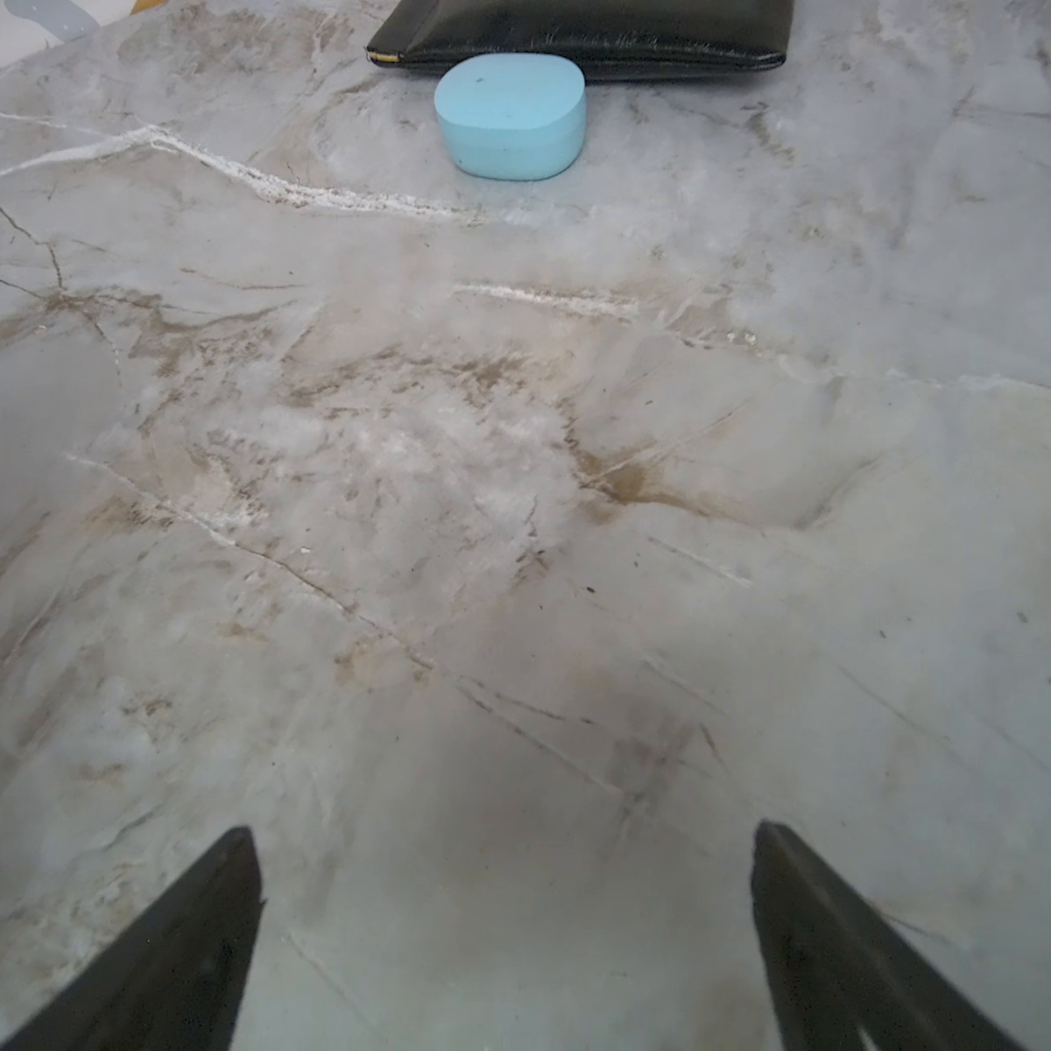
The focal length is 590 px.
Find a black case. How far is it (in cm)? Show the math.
Pixel: (623, 38)
Endpoints: (371, 39), (787, 39)
Apparent span = 787 - 371 = 416 px
Actual span ~ 17.6 cm
Distance = focal length * actual span / apparent span = 590 * 17.6 / 416 = 25.0 cm
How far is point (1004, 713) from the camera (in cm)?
14.4
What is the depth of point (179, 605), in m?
0.191
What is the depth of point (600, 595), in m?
0.170
